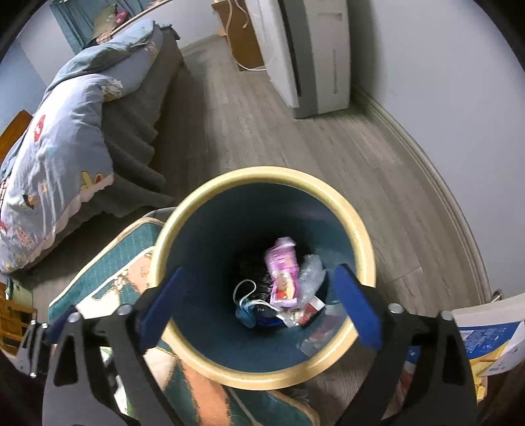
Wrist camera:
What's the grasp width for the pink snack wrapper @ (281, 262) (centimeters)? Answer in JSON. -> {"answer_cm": 5.0}
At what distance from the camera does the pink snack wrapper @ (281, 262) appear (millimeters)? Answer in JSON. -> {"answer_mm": 344}
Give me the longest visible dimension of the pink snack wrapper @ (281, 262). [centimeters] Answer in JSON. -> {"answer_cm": 12.4}
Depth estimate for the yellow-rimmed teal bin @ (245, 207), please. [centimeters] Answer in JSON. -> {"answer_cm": 30.0}
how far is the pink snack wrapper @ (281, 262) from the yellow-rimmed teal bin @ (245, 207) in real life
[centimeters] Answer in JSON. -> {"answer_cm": 11.9}
